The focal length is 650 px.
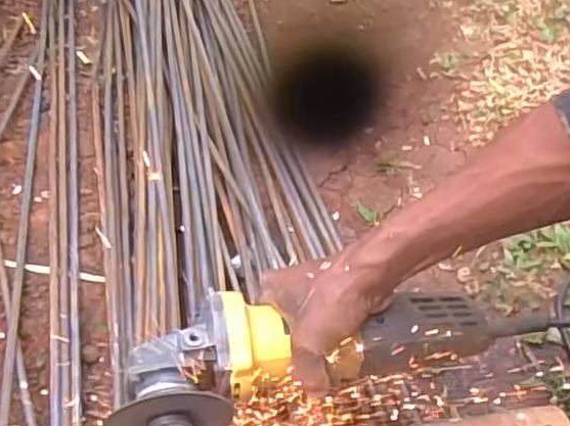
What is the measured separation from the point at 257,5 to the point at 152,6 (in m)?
0.18

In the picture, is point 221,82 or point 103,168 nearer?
point 103,168

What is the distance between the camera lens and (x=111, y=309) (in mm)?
612

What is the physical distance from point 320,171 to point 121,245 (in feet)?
0.77

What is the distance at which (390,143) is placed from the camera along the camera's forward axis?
774 mm

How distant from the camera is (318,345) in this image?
43.5cm

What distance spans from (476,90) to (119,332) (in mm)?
537

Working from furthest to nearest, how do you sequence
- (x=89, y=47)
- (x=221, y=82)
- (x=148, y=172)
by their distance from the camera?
(x=89, y=47), (x=221, y=82), (x=148, y=172)

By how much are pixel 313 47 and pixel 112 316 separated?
1.542ft

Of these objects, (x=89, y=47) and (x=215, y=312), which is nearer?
(x=215, y=312)

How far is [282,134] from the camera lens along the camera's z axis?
778mm

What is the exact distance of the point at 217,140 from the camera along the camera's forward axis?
0.74 m

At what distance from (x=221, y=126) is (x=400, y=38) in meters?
0.31

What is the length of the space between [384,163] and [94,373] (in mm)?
385

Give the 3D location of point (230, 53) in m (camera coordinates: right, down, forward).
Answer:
(-0.072, -0.214, 0.866)

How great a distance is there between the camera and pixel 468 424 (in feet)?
1.63

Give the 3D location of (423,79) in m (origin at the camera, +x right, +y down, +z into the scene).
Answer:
(0.183, -0.178, 0.851)

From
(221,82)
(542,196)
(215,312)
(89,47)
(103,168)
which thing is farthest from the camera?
(89,47)

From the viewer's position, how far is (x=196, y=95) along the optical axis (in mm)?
780

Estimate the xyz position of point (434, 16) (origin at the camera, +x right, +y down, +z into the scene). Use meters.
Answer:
(0.215, -0.283, 0.922)

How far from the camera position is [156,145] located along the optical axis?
0.62 m

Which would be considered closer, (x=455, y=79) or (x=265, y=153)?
(x=265, y=153)

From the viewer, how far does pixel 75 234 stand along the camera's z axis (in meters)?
0.67
